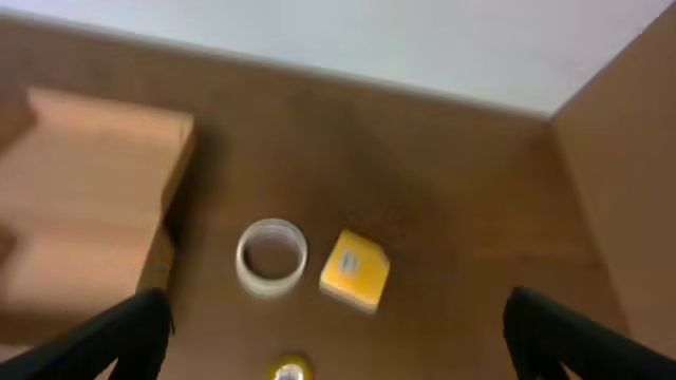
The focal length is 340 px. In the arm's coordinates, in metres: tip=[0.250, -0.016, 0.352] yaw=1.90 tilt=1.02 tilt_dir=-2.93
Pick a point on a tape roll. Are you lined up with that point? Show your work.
Tape roll: pixel (278, 230)
Spot straight below the gripper: below the picture
Offset right in the picture ≈ -0.016 m
Offset up in the picture ≈ 0.192 m
Picture right, in the arm's axes = (cos(yaw), sin(yaw)) = (cos(1.90), sin(1.90)) = (-0.323, 0.946)
Picture up, in the arm's axes = (-sin(yaw), cos(yaw)) = (-0.946, -0.323)
Move = offset right × picture right + offset up × picture up = -0.016 × (-0.323, 0.946) + 0.192 × (-0.946, -0.323) = (-0.176, -0.077) m
New position = tip + move = (0.250, -0.016) + (-0.176, -0.077) = (0.074, -0.093) m
Length of the move = √((-0.176)² + (-0.077)²) = 0.192 m
Lined up (within 0.02 m)? 0.192 ≥ 0.02, so no
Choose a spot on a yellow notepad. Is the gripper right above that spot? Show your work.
Yellow notepad: pixel (355, 270)
Spot straight below the gripper: below the picture
Offset right in the picture ≈ 0.092 m
Offset up in the picture ≈ 0.140 m
Picture right, in the arm's axes = (cos(yaw), sin(yaw)) = (cos(1.90), sin(1.90)) = (-0.323, 0.946)
Picture up, in the arm's axes = (-sin(yaw), cos(yaw)) = (-0.946, -0.323)
Move = offset right × picture right + offset up × picture up = 0.092 × (-0.323, 0.946) + 0.140 × (-0.946, -0.323) = (-0.162, 0.042) m
New position = tip + move = (0.250, -0.016) + (-0.162, 0.042) = (0.088, 0.026) m
Length of the move = √((-0.162)² + 0.042²) = 0.167 m
Lined up (within 0.02 m)? 0.167 ≥ 0.02, so no
